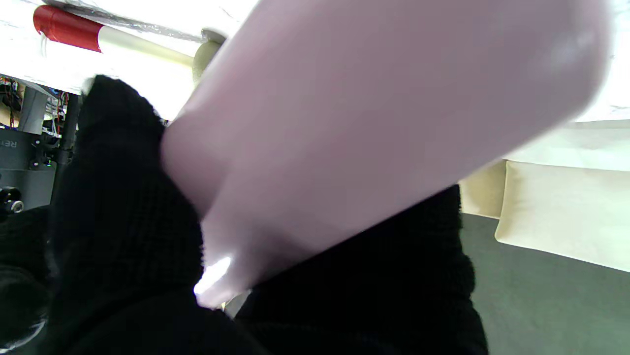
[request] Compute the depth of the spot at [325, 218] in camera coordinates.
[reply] Its depth is about 7.2 centimeters.
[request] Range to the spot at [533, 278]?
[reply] Depth: 44.8 centimeters.
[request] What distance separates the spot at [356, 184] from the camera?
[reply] Around 6.6 centimeters.
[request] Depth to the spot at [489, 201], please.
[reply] Somewhere near 50.2 centimeters.
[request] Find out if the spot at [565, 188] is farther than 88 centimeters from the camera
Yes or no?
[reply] no
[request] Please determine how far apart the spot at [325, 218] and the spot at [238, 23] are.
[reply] That's roughly 24.6 centimeters.
